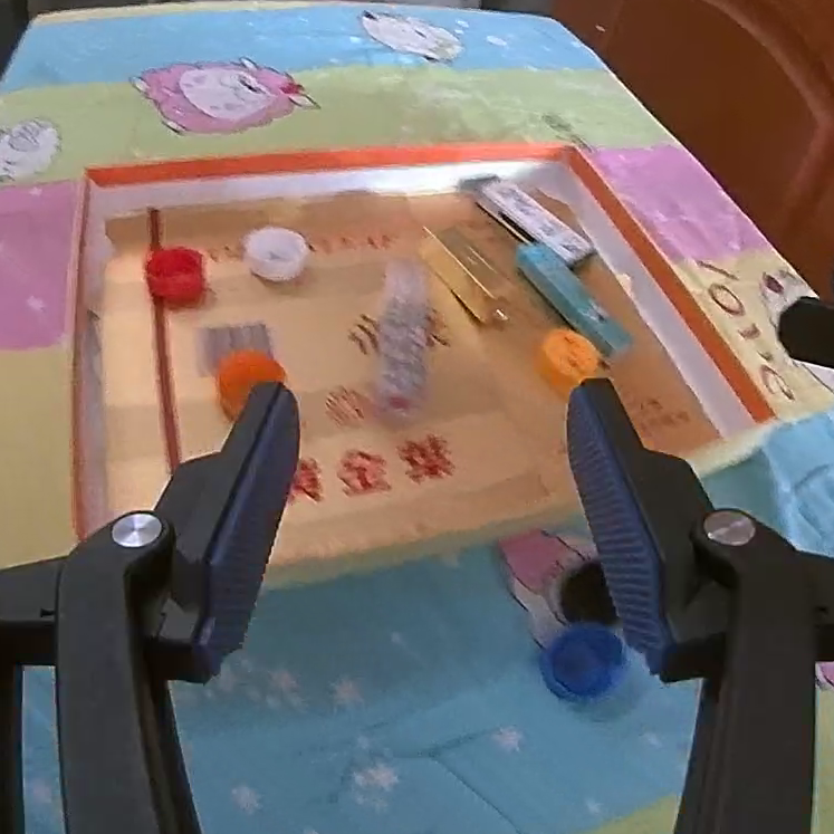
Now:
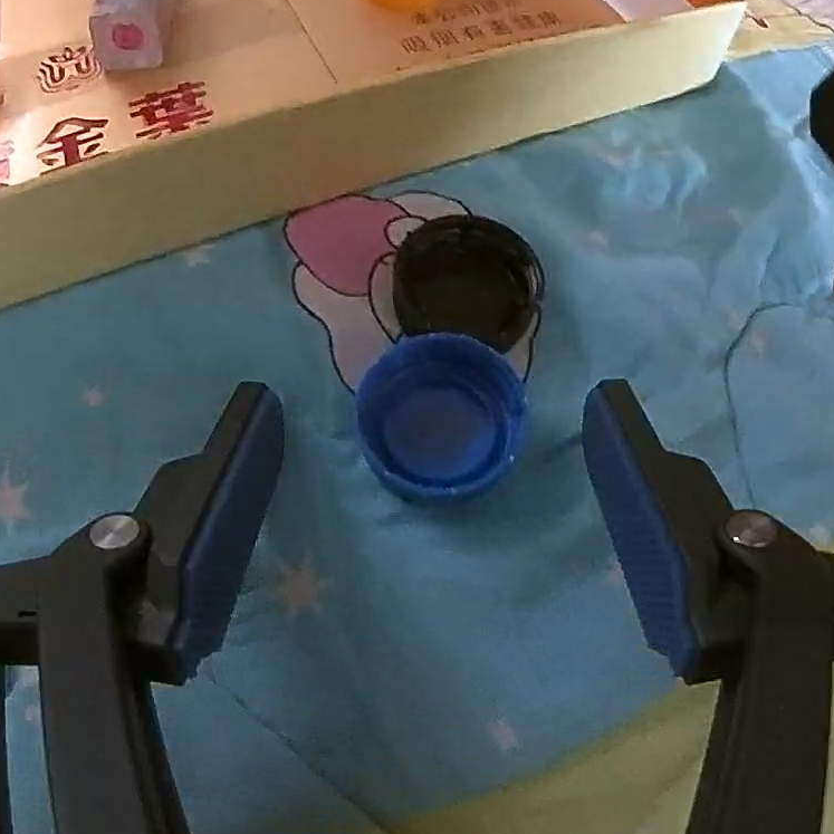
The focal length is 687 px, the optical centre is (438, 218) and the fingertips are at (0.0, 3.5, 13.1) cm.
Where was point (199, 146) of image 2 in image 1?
[463, 511]
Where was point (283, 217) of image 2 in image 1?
[500, 543]
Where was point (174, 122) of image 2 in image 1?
[430, 469]
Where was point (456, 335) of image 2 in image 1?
[594, 623]
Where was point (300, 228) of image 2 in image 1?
[510, 551]
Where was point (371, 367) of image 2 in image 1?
[555, 637]
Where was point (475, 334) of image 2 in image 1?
[602, 622]
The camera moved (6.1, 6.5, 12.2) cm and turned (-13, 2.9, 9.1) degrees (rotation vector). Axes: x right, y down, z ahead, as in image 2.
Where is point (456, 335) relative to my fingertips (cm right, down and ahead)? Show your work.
In image 1: (594, 623)
Lens distortion: too large to triangulate
Depth ≈ 12.1 cm
Right of the camera = (x − centre x) × depth / focal length = (456 − 438) × 12.1 / 687 = 0.3 cm
Down from the camera = (y − centre y) × depth / focal length = (335 − 218) × 12.1 / 687 = 2.1 cm
Offset = (right, down, depth) − fingertips = (0.3, 2.1, 12.1) − (0.0, 3.5, 13.1) = (0.3, -1.4, -1.0) cm
Is that point where the fingertips would close? maybe
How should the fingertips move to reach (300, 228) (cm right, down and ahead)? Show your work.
In image 1: (510, 551)
Lens distortion: too large to triangulate
Depth ≈ 14.9 cm
Right of the camera = (x − centre x) × depth / focal length = (300 − 438) × 14.9 / 687 = -3.0 cm
Down from the camera = (y − centre y) × depth / focal length = (228 − 218) × 14.9 / 687 = 0.2 cm
Offset = (right, down, depth) − fingertips = (-3.0, 0.2, 14.9) − (0.0, 3.5, 13.1) = (-3.0, -3.3, 1.8) cm
Is that point where the fingertips would close? no
